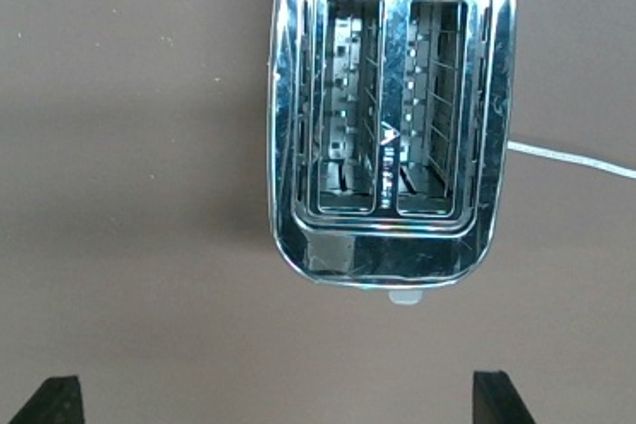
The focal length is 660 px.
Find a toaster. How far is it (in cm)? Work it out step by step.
Location: (390, 91)
Endpoints: (269, 103), (510, 103)
Size in pixels = 510 - 269 = 241 px
True size ≈ 15.5 cm
Depth = focal length × true size / size in pixels = 660 × 15.5 / 241 = 42.4 cm
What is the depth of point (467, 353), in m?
0.648
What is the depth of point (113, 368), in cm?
65.0
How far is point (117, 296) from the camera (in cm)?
63.7
